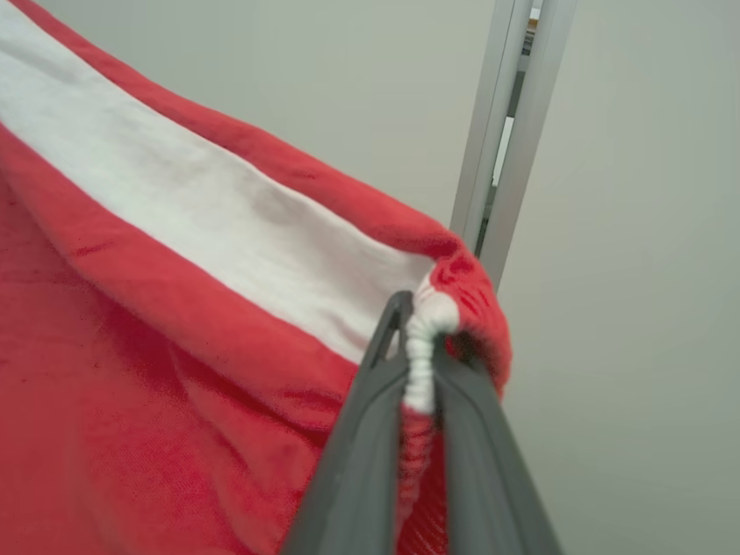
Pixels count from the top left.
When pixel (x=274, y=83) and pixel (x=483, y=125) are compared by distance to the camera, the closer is pixel (x=483, y=125).
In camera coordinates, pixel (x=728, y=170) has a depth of 15in.
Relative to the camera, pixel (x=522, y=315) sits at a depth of 20in.
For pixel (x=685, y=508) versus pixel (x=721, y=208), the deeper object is pixel (x=685, y=508).
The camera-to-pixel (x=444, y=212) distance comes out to 20in.
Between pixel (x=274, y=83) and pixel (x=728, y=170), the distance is 20in.
